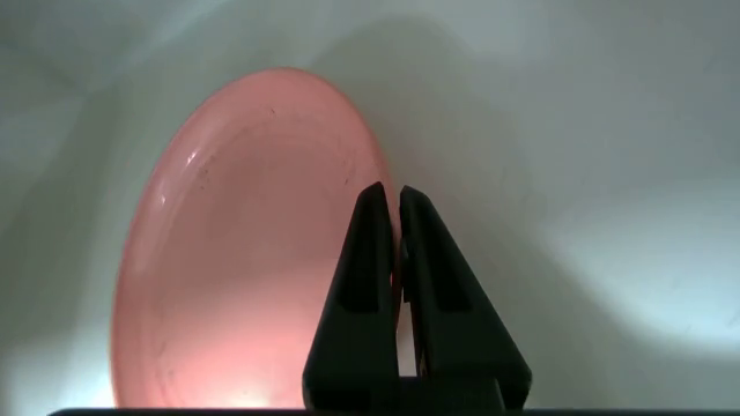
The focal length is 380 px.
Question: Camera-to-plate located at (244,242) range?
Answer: Estimated at 17.5 cm.

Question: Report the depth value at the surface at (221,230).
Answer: Roughly 18.1 cm.

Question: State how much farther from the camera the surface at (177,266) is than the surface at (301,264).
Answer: My estimate is 3.1 cm.

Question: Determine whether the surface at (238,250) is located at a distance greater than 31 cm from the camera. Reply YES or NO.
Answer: NO

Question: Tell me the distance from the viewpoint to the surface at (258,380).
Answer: About 15.7 cm from the camera.

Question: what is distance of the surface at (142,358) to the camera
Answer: Estimated at 18.0 cm.

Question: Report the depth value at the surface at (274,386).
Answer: Its depth is about 15.3 cm.

